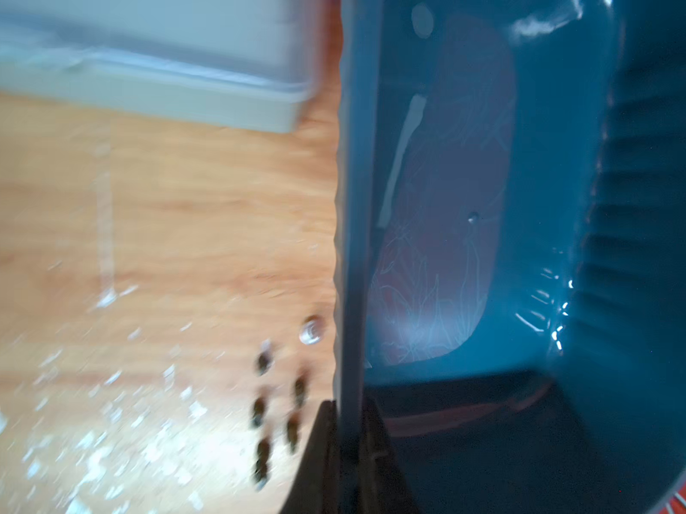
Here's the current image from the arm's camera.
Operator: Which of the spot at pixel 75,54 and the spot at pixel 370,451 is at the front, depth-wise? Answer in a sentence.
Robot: Of the spot at pixel 370,451 and the spot at pixel 75,54, the one nearer the lens is the spot at pixel 370,451.
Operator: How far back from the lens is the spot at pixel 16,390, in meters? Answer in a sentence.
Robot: The spot at pixel 16,390 lies at roughly 0.294 m from the camera.
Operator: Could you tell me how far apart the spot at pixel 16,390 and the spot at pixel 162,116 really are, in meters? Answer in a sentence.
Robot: In the real scene, the spot at pixel 16,390 and the spot at pixel 162,116 are separated by 0.297 m, point to point.
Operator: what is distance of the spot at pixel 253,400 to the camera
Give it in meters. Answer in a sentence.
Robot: The depth at the spot at pixel 253,400 is 0.334 m.
